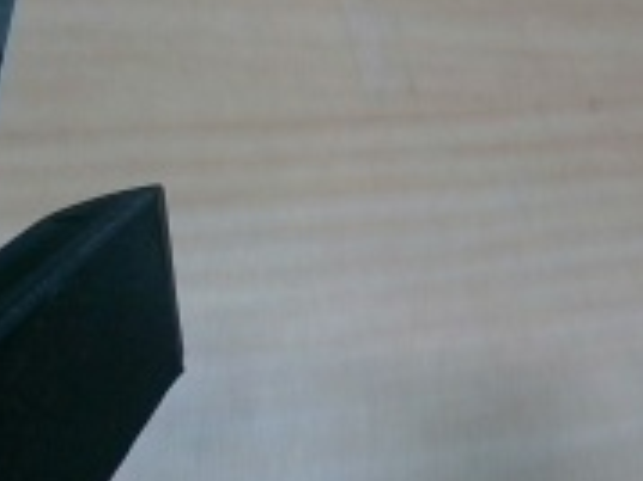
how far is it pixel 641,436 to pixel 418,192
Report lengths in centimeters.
Straight line: 6.7 cm.

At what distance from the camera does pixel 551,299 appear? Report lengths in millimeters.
Approximately 149 mm.

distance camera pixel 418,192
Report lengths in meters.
I'd say 0.165 m.

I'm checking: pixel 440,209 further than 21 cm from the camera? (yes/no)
no

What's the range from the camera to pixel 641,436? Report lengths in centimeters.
Roughly 13.2 cm from the viewpoint.

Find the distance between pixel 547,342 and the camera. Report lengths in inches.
Depth: 5.6 in.

